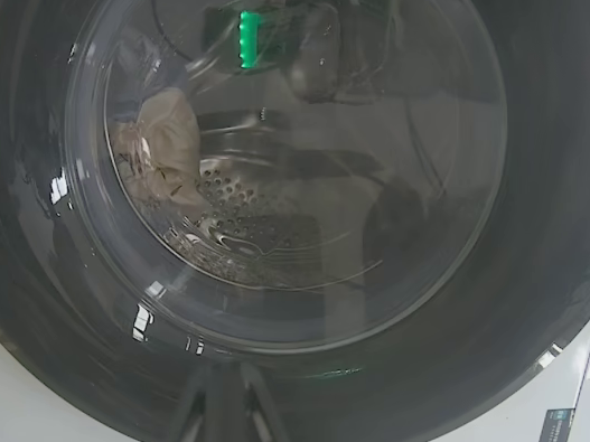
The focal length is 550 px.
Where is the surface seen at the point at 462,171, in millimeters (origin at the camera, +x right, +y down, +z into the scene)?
(105, -30, 361)

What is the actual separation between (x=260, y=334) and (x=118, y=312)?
0.108m

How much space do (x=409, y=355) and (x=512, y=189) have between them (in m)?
0.132

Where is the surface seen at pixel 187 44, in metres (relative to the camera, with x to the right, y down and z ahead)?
(-0.070, -0.115, 0.364)

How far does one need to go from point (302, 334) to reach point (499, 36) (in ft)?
0.760

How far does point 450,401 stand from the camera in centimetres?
39.0

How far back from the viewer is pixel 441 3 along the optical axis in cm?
34.5

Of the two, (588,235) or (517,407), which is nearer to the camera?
(588,235)

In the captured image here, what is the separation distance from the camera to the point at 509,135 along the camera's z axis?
0.349m

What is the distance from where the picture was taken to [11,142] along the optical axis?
0.332 metres

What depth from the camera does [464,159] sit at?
361 millimetres

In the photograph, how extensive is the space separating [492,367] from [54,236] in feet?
1.027

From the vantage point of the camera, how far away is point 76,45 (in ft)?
1.118

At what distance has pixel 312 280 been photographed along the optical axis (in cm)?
40.9

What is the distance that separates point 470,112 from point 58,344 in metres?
0.312

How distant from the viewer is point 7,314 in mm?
352

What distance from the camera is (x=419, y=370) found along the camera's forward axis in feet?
1.285

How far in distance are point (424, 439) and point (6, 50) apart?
0.385 metres

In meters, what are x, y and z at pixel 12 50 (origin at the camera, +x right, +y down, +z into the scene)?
(-0.165, -0.100, 0.315)

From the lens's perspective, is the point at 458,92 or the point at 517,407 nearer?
the point at 458,92
